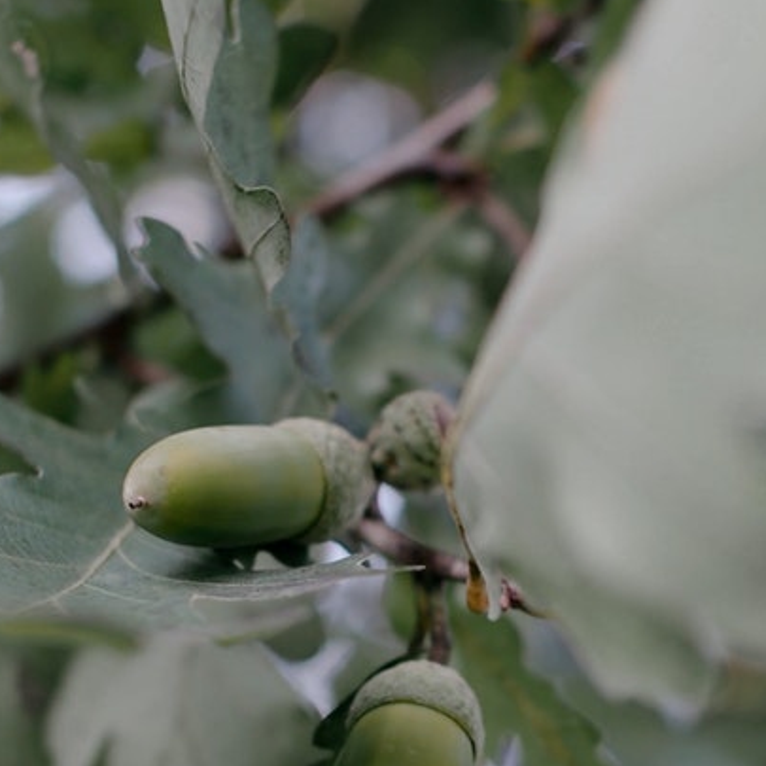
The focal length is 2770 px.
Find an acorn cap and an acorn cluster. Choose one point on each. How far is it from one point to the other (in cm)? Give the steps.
Acorn cap: at (422, 695), depth: about 28.0 cm
Acorn cluster: at (396, 702), depth: about 27.9 cm
Offset in the image plane: about 0.3 cm
Depth offset = 28.0 - 27.9 = 0.1 cm
Total distance = sqrt(offset in the image plane^2 + depth offset^2) = sqrt(0.3^2 + 0.1^2) = 0.3 cm
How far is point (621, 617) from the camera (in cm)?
22.3
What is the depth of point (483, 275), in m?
0.401
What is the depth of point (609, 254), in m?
0.216
